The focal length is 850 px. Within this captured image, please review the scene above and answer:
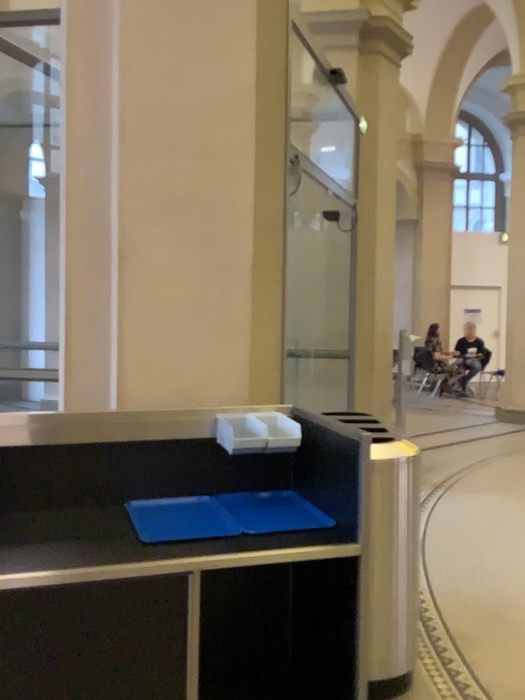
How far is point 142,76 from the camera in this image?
320cm

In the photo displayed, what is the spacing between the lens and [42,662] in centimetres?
240

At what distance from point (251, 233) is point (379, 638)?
5.62ft

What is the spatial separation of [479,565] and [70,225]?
3.11m

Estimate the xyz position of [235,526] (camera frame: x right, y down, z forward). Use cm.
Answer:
(-9, 58, 281)

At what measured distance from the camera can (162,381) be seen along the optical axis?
3.28m

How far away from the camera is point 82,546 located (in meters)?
2.70

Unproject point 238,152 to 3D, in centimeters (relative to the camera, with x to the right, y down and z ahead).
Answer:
(-9, -79, 340)

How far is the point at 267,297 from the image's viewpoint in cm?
360

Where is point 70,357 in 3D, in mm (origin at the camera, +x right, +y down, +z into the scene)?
(-766, 29, 3442)

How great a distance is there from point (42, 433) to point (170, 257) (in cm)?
80

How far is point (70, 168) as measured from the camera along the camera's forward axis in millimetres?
3413

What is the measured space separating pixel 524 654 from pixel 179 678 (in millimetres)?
1967

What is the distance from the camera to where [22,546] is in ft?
9.00

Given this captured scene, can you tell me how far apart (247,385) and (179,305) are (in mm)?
481

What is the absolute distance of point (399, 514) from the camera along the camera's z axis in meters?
3.36

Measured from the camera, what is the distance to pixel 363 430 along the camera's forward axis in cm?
361
